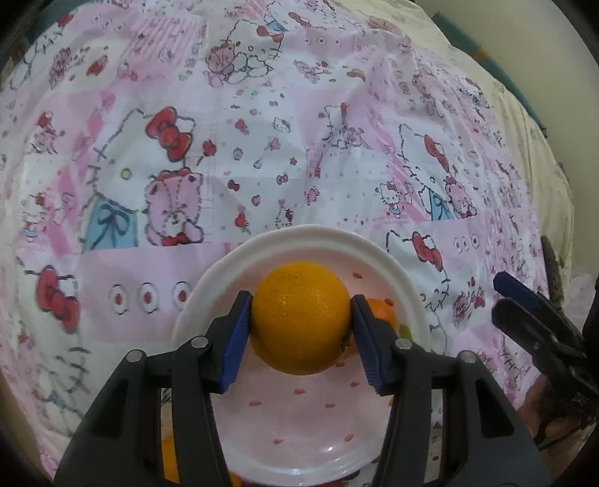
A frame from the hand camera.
> From the camera, how far is the white plate? In centimetres, please.
12.7
> The large orange @ (300, 305): how wide? In centimetres, please.
4.7
